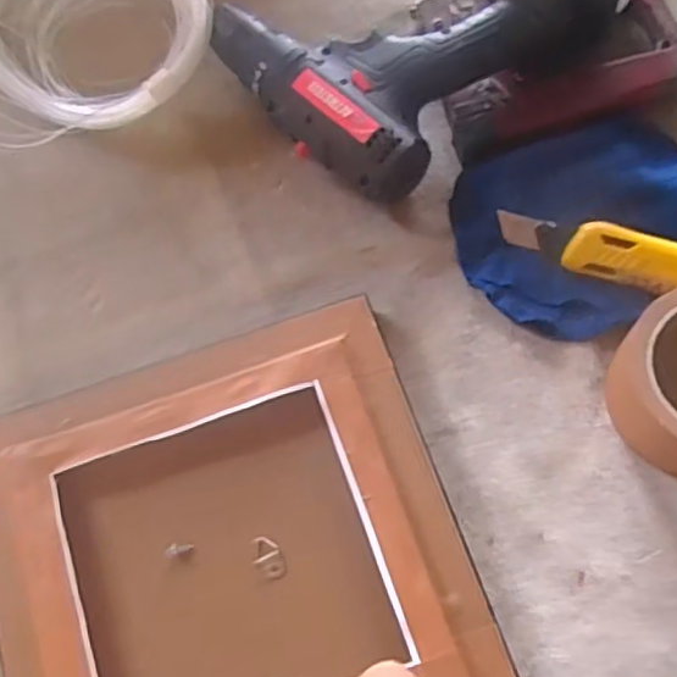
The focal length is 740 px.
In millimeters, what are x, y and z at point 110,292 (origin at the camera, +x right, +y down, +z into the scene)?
(-148, -30, 479)

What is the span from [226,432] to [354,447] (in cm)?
7.3

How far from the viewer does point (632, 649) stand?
1.258 feet

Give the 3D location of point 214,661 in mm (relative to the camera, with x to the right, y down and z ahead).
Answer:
(-67, 174, 391)

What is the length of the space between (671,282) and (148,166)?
0.342 meters

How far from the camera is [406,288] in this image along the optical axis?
46.8cm

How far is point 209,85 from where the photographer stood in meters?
0.519

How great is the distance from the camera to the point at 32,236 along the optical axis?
494mm

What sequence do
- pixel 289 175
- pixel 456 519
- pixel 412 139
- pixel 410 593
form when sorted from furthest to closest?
pixel 289 175 → pixel 412 139 → pixel 456 519 → pixel 410 593

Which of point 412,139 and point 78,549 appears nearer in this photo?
point 78,549

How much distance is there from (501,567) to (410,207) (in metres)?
0.235

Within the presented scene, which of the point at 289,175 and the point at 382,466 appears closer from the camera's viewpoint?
the point at 382,466

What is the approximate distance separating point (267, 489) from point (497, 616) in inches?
5.62

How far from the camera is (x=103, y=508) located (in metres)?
0.402

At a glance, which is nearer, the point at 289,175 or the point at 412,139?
the point at 412,139

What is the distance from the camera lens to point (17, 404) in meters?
0.445

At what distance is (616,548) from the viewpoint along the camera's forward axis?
40.4cm

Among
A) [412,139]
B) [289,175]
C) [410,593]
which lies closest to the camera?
[410,593]

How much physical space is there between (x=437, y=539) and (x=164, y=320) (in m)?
0.216

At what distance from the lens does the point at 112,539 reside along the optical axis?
39.9cm

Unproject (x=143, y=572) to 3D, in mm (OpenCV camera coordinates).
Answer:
(-106, 128, 397)

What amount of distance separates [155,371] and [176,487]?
0.078 meters

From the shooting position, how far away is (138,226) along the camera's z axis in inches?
19.47
